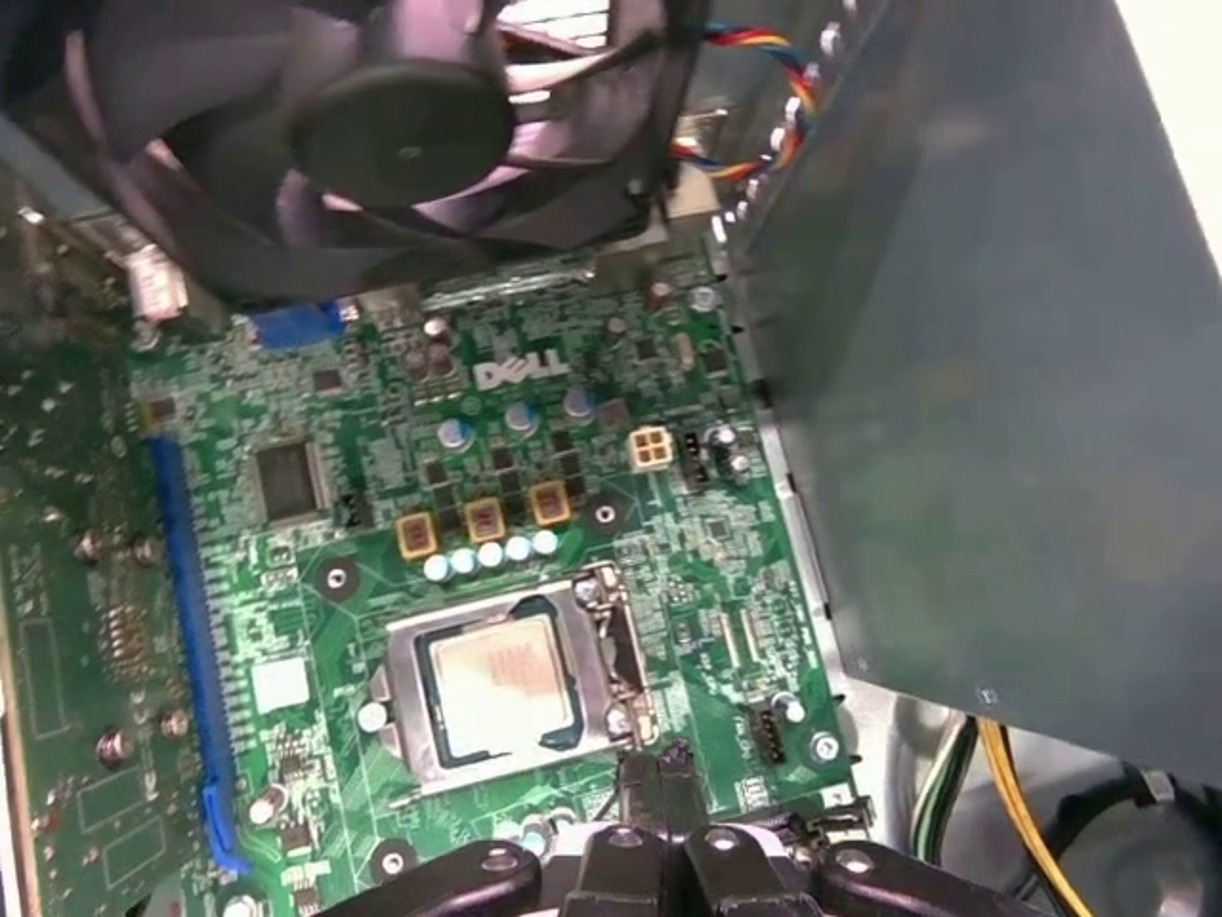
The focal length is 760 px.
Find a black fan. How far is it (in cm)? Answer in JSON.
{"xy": [308, 148], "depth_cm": 11.6}
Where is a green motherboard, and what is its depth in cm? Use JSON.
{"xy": [478, 524], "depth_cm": 20.2}
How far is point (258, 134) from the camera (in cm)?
12.2
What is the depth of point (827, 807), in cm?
20.4
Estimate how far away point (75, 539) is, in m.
0.15
